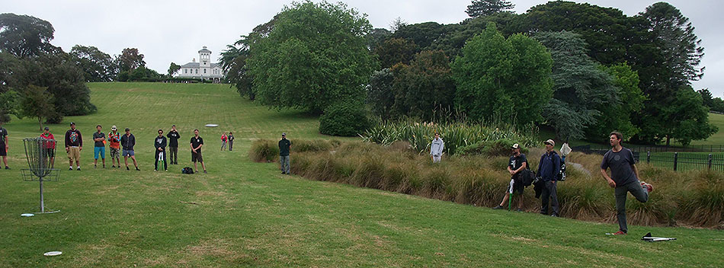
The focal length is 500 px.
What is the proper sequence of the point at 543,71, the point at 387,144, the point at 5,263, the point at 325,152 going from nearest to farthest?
the point at 5,263 < the point at 325,152 < the point at 387,144 < the point at 543,71

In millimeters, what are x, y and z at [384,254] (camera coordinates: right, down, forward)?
(297, 1596, 6625)

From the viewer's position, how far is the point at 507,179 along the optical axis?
12.2 m

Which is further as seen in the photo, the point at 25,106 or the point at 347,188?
the point at 25,106

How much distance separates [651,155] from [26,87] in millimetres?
55139

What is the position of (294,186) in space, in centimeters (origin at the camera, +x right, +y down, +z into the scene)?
(-192, 151, 1430)

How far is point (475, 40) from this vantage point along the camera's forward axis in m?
48.1

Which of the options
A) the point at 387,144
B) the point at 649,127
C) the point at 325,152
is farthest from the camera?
the point at 649,127

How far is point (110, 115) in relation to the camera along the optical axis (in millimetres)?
64188

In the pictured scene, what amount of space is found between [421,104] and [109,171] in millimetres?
35967

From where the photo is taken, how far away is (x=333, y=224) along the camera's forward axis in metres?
8.64

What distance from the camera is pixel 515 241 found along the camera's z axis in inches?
303

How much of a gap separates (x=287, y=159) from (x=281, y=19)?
43610 mm

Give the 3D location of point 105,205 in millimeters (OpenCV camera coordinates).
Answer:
(-5025, 1411, 9828)

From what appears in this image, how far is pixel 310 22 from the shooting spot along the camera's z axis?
57.0 meters

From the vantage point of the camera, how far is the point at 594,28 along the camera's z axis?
5566 centimetres

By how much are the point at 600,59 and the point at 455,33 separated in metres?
19.2

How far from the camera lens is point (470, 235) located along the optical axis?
802 centimetres

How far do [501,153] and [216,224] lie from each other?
1307 cm

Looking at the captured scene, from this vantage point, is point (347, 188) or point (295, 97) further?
point (295, 97)

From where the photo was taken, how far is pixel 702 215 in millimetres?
9805

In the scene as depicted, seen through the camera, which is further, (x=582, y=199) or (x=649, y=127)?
(x=649, y=127)

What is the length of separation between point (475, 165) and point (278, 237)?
8.71 meters
